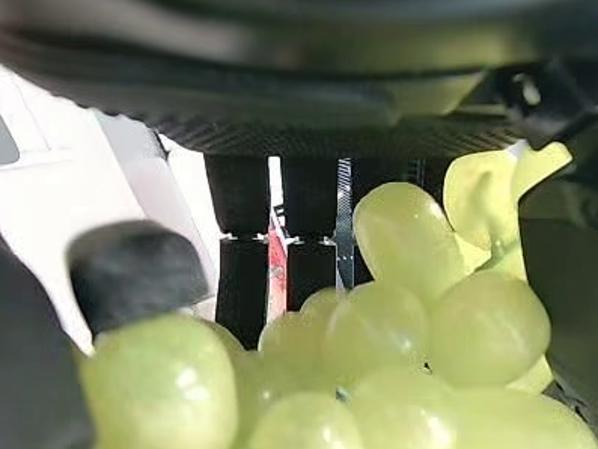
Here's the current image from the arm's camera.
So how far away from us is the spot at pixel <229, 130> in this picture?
about 2.9 inches
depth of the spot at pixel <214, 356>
about 2.7 inches
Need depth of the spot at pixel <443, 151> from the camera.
about 3.1 inches
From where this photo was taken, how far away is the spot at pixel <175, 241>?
about 2.7 inches
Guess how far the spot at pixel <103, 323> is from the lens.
about 2.6 inches
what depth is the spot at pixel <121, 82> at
about 2.4 inches
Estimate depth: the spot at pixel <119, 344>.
about 2.6 inches
